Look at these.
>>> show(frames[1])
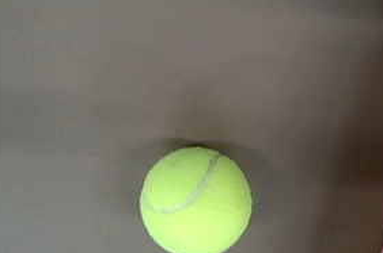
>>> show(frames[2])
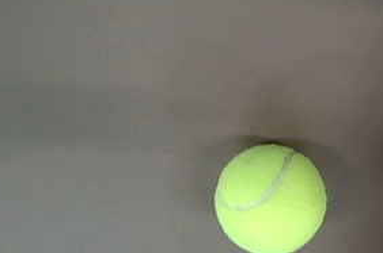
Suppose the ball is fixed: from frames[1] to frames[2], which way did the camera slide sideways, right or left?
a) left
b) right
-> a)
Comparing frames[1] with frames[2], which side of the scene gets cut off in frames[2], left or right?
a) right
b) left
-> a)
